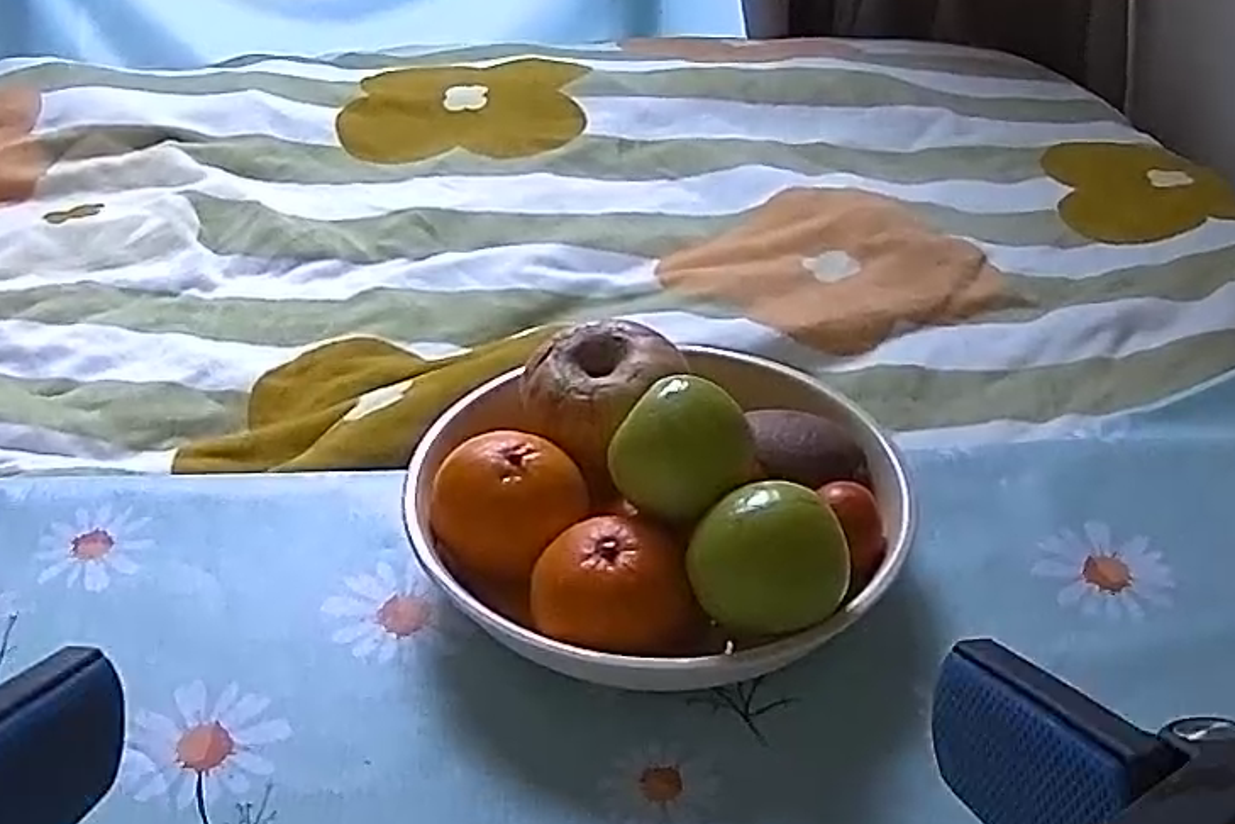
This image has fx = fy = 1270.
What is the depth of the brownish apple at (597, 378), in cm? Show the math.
Real size ≈ 6.2 cm
Endpoints: (553, 441), (638, 322)
Size in the image = √((638 − 553)² + (441 − 322)²) = 146 px
Depth = focal length × real size / size in the image = 1270 × 6.2 / 146 = 53.9 cm
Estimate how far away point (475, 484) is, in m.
0.47
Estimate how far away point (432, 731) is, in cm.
43.2
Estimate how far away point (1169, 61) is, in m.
1.43
